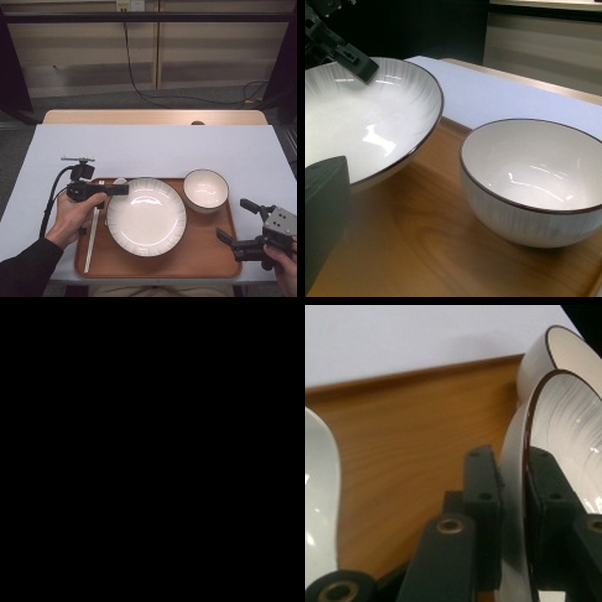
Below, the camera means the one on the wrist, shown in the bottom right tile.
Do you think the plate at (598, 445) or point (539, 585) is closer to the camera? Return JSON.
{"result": "point (539, 585)"}
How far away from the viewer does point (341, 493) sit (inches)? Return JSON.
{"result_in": 6.4}
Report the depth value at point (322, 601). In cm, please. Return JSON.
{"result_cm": 5.6}
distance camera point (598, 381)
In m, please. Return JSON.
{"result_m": 0.302}
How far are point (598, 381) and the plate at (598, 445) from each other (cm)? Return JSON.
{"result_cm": 13.3}
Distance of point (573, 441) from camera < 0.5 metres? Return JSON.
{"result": true}
